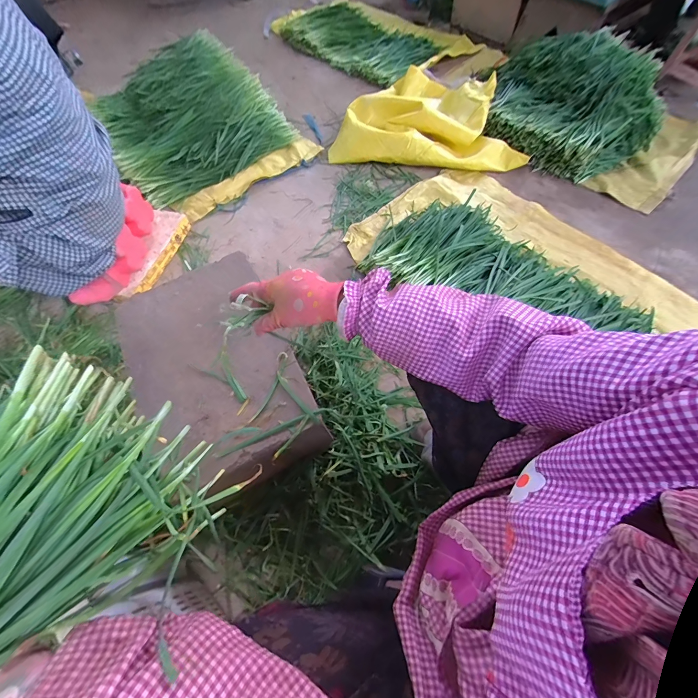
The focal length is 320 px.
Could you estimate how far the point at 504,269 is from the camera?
0.810m

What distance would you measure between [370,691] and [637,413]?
321 mm

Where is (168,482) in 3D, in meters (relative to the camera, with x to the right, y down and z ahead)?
(-0.168, 0.123, 0.300)

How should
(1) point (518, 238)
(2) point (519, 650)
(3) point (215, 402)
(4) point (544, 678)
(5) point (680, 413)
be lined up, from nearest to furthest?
(5) point (680, 413)
(4) point (544, 678)
(2) point (519, 650)
(3) point (215, 402)
(1) point (518, 238)

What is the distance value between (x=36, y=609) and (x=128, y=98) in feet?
5.405

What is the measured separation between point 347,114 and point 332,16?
27.37 inches

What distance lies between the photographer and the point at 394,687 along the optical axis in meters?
0.297

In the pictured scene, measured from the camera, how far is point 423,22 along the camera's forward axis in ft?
4.877

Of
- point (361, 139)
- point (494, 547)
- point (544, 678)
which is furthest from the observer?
point (361, 139)

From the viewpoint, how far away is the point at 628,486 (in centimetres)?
20.5

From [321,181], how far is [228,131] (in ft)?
1.157

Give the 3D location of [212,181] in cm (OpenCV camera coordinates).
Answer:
(-46.8, -57.4, 111.5)

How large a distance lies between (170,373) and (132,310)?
0.185 m

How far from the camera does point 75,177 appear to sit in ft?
2.173

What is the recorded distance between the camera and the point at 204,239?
1.022 meters

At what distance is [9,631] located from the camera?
225mm

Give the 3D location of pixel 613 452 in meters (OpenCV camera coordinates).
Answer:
(0.169, 0.066, 0.207)

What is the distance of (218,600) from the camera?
605 mm

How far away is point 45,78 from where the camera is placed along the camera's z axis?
572 mm

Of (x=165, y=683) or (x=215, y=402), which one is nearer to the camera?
(x=165, y=683)

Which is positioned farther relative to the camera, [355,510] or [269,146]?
[269,146]

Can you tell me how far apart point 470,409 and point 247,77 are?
4.352ft

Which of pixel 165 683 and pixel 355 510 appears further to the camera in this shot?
pixel 355 510
